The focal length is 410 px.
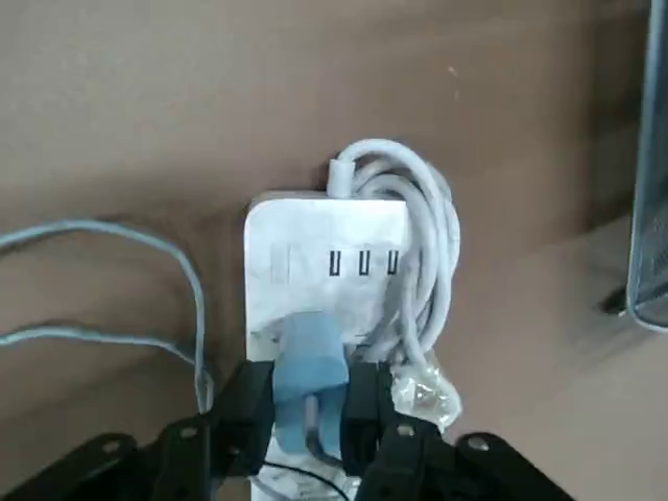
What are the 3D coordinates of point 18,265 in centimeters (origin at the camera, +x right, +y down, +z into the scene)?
(-13.2, 0.4, 16.5)

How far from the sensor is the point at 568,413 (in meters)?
0.362

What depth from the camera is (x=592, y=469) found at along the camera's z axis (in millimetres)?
408

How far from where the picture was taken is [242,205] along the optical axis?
0.196m

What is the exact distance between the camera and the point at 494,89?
23.5cm

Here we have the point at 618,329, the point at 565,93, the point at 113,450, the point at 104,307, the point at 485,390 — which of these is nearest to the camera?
the point at 113,450

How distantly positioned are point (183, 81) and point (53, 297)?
0.358 ft

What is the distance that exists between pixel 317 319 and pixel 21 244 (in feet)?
0.413

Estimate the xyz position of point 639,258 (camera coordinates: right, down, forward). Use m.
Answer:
(0.204, 0.002, 0.271)

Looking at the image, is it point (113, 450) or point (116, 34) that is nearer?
point (113, 450)

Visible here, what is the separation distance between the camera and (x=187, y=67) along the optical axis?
0.171 meters

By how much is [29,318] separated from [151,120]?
0.329 feet

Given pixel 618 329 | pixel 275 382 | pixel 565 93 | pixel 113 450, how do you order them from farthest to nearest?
pixel 618 329
pixel 565 93
pixel 275 382
pixel 113 450

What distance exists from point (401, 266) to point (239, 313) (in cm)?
8.7

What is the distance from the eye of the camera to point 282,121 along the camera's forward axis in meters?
0.192

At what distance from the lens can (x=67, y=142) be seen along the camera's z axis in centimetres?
16.1

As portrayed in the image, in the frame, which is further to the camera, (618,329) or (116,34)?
(618,329)

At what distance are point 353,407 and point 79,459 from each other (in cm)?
6.7

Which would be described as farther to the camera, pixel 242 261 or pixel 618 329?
pixel 618 329

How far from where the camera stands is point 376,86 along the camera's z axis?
0.206m

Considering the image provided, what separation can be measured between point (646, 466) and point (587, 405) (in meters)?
0.176

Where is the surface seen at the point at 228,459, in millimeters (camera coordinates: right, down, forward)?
(-29, 55, 108)

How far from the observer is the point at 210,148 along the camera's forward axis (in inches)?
7.21
